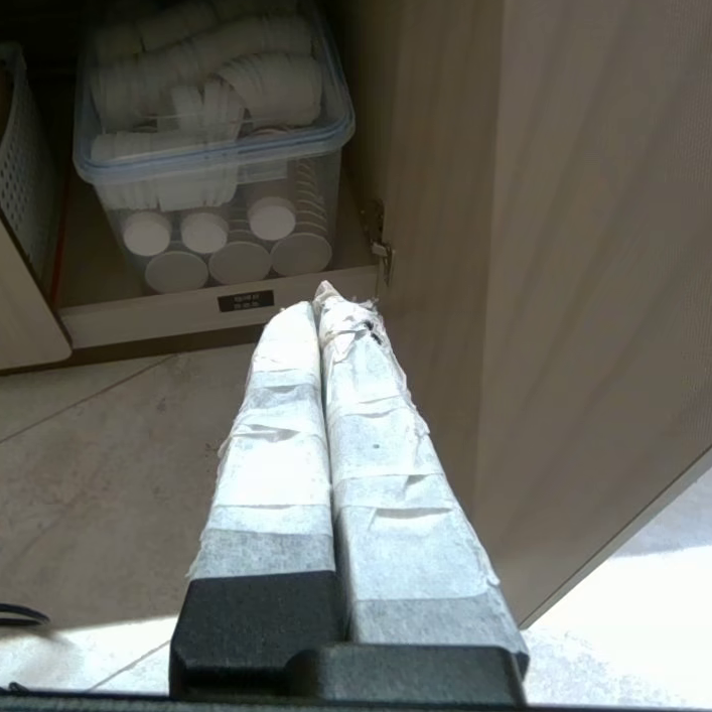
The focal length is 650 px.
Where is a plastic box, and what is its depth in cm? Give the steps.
Pixel: (215, 118)
Edges: (75, 159), (354, 119)
Size in the image = √((354 - 75)² + (159 - 119)²) = 282 px
Real size ≈ 29.7 cm
Distance from the camera = focal length × real size / size in the image = 650 × 29.7 / 282 = 68.5 cm
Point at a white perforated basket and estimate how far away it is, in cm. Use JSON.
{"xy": [22, 173], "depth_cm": 80.5}
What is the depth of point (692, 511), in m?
0.725
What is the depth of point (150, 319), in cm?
84.3
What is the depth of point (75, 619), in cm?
71.0
